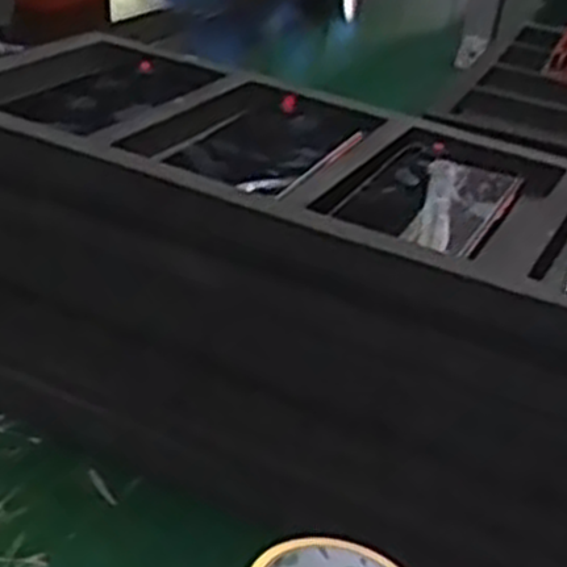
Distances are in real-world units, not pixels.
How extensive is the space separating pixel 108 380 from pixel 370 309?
0.179 m

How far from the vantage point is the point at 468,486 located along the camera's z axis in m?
0.537

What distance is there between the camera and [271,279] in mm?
546

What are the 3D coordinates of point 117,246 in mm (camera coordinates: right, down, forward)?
(-90, -20, 572)

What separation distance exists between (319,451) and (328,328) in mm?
72

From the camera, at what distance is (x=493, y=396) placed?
0.516 meters

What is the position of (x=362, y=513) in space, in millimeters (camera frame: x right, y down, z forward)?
(43, 126, 566)

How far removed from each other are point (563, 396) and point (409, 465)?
9.2cm

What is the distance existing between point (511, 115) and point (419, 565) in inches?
23.89

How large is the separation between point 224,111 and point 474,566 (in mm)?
324

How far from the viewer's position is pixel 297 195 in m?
0.564

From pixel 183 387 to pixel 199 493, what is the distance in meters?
0.075

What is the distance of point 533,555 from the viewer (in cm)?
53.1

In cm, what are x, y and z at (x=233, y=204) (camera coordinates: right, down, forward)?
(-2.6, -3.9, 54.2)

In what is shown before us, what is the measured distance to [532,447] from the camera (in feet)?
1.697

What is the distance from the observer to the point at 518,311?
48.9 centimetres

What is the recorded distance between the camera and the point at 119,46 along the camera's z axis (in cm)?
80.1

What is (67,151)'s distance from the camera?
56.4 centimetres
